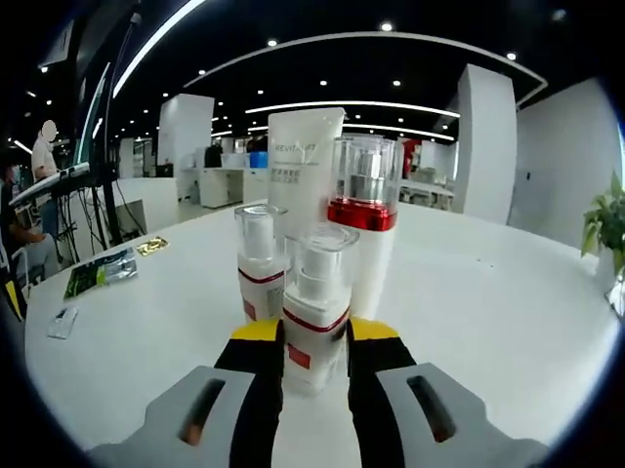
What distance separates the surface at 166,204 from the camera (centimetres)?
~156.7 centimetres
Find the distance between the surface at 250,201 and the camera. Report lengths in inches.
~114.0 inches
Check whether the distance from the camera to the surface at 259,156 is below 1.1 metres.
Nope
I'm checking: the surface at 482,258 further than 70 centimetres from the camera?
Nope
